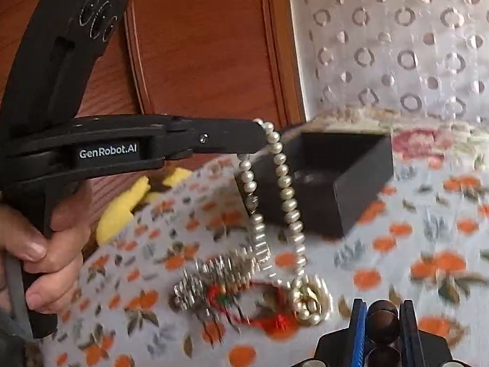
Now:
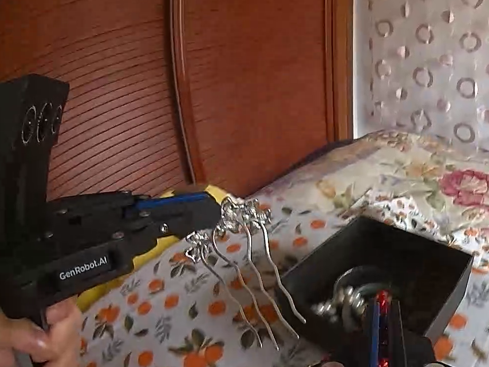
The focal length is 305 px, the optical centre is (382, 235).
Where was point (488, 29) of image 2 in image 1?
[420, 3]
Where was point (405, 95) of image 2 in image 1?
[350, 77]
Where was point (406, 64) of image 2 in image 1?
[347, 48]
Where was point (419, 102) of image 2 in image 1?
[364, 82]
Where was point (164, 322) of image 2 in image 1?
[148, 248]
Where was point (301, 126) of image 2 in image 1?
[254, 116]
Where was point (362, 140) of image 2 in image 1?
[313, 120]
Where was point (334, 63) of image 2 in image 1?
[277, 54]
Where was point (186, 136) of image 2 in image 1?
hidden
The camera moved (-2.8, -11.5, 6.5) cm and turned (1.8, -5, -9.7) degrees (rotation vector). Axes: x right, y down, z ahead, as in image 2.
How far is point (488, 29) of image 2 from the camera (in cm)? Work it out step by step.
In image 1: (420, 3)
Lens distortion: too large to triangulate
Estimated depth ≈ 151.3 cm
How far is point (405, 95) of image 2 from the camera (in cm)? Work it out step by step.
In image 1: (350, 77)
Lens distortion: too large to triangulate
Estimated depth ≈ 203.5 cm
